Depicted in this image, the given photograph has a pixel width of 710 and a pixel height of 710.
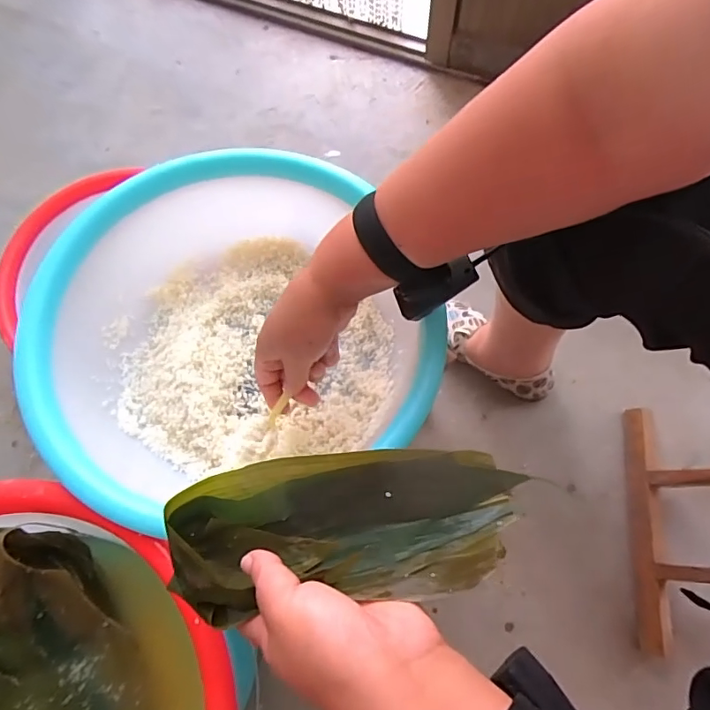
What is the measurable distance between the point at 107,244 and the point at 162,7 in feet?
2.682

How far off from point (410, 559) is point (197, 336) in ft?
1.098

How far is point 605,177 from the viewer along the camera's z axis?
0.283 m

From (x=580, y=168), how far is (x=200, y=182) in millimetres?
361

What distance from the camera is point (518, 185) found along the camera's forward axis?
0.300 m

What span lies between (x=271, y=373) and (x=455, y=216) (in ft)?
0.705

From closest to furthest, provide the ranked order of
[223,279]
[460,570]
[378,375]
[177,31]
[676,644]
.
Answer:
[460,570] < [378,375] < [223,279] < [676,644] < [177,31]

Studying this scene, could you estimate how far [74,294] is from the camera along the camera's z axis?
0.459m

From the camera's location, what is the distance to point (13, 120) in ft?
3.116

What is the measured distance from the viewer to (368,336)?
540 mm

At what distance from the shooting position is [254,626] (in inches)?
11.01

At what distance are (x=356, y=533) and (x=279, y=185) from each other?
0.361 m

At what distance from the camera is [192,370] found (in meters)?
0.498

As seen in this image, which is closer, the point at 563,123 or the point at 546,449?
the point at 563,123

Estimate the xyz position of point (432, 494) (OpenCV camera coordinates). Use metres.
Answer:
(0.046, 0.084, 0.295)

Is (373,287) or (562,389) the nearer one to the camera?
(373,287)

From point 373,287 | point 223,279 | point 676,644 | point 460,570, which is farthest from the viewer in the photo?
point 676,644

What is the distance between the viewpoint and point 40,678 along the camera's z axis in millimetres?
412

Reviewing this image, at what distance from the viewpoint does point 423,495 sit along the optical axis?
0.972ft

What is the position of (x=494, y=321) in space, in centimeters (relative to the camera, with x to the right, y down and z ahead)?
(19.0, -4.5, 66.7)

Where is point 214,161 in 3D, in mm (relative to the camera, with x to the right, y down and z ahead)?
(-139, -191, 485)

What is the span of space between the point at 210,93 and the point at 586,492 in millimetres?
962

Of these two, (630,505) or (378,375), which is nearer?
(378,375)
